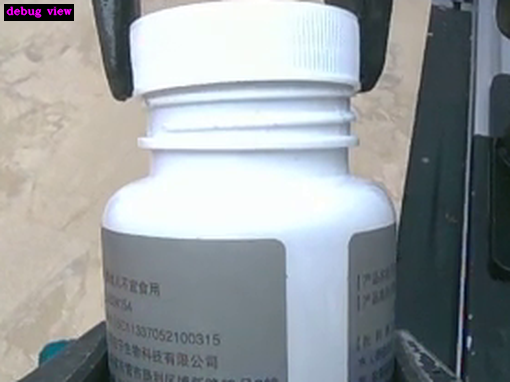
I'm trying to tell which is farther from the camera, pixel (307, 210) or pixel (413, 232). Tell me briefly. The more distant is pixel (413, 232).
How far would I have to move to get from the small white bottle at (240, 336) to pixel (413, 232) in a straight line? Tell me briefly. Best guess: 31.9 centimetres.
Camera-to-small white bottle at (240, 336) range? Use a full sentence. The camera is 10.2 centimetres from the small white bottle at (240, 336).
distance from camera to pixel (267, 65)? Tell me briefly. Somewhere near 10.2 centimetres.
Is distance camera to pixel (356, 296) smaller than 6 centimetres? No.
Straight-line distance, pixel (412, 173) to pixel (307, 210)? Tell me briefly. Close to 35.6 centimetres.
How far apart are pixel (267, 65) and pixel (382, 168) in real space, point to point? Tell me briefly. Looks like 35.2 centimetres.
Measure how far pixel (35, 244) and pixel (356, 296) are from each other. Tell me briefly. It's about 30.3 centimetres.
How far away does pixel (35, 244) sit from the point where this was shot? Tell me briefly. Depth: 38.1 centimetres.
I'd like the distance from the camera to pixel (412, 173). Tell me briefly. About 44.8 centimetres.
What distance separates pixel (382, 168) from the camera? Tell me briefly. It's 44.5 centimetres away.
